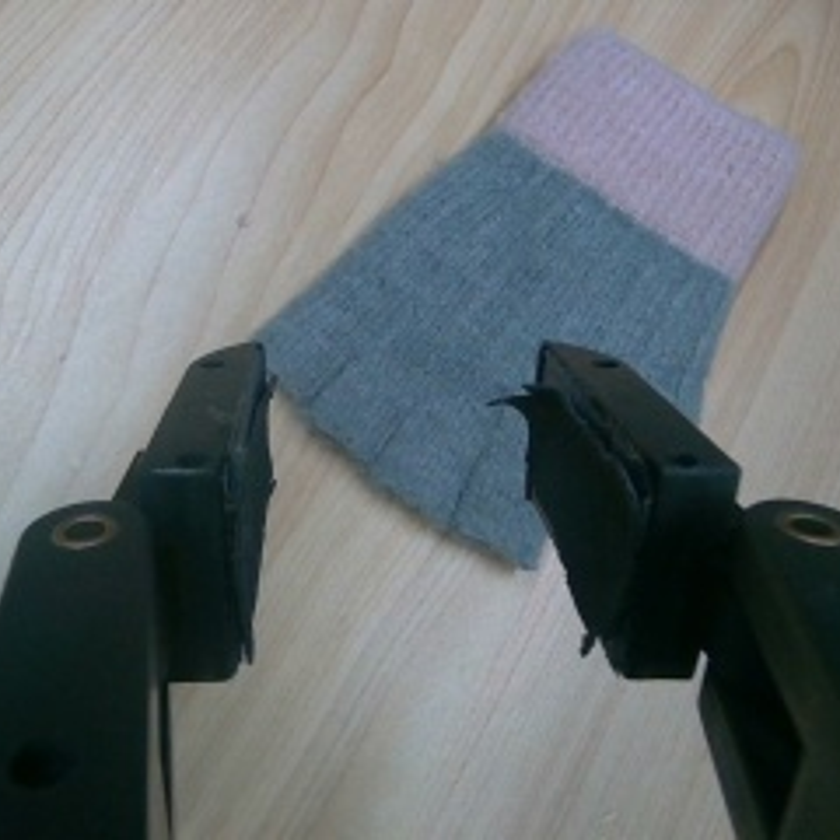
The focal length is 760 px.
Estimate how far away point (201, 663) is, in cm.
8.4
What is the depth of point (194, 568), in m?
0.08
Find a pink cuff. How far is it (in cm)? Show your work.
Pixel: (687, 166)
Edge pixels: (538, 78), (770, 215)
Size in pixels = √((770 − 538)² + (215 − 78)²) = 269 px
True size ≈ 8.6 cm
Distance from the camera = focal length × true size / size in pixels = 760 × 8.6 / 269 = 24.3 cm
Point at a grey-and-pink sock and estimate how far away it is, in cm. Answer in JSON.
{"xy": [579, 236], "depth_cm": 22.6}
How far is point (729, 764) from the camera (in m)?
0.07
